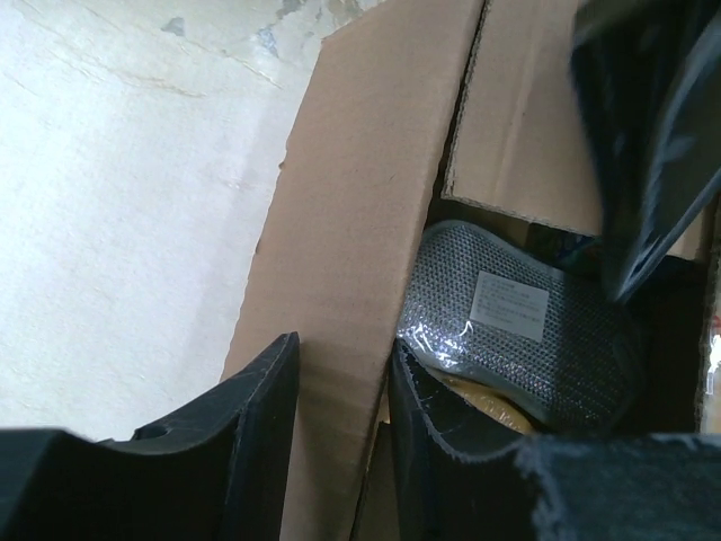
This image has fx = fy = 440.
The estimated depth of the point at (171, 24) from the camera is 33.3 cm.
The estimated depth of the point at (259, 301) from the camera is 18.4 cm.
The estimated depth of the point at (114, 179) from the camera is 30.8 cm.
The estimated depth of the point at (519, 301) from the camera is 24.8 cm.
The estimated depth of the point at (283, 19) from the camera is 34.4 cm.
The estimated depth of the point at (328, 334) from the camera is 14.3 cm.
